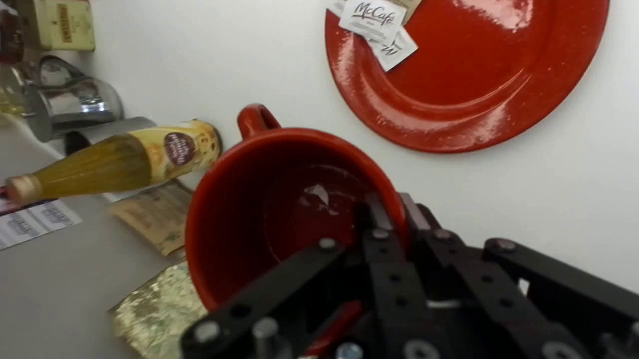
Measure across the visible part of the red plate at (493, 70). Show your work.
Real size ≈ 24.1 cm
Opposite edges: (333, 76), (581, 76)
Size in the image = 581 − 333 = 248 px
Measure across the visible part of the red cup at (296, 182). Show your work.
Real size ≈ 7.7 cm
Opposite edges: (186, 224), (367, 156)
Size in the image = √((367 − 186)² + (224 − 156)²) = 193 px
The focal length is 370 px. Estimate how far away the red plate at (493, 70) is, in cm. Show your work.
Distance = focal length × real size / size in the image = 370 × 24.1 / 248 = 36.0 cm
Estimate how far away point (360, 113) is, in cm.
43.0
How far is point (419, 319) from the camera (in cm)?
8.1
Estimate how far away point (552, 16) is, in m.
0.322
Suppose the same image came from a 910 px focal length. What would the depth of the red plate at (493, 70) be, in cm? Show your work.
Distance = focal length × real size / size in the image = 910 × 24.1 / 248 = 88.4 cm
